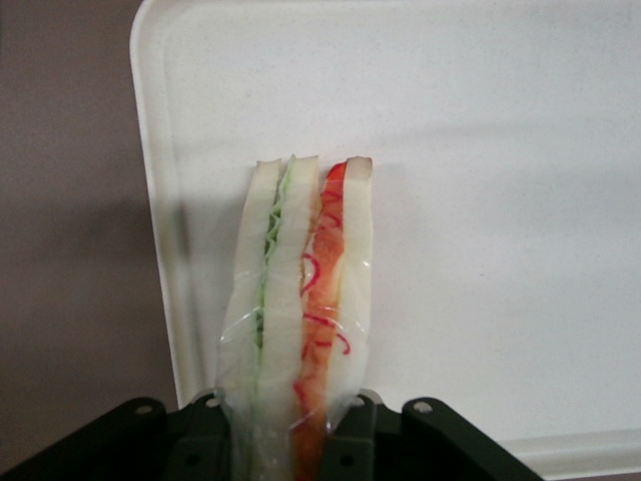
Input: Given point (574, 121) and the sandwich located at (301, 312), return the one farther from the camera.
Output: I'd go with point (574, 121).
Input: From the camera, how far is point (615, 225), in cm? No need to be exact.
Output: The depth is 21cm.
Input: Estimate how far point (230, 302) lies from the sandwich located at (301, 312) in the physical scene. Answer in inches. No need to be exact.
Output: Somewhere around 1in.
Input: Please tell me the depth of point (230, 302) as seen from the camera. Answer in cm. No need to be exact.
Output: Roughly 14cm.
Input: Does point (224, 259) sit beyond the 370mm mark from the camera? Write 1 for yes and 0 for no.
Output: 0
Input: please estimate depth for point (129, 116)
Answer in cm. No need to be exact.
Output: 18cm from the camera.
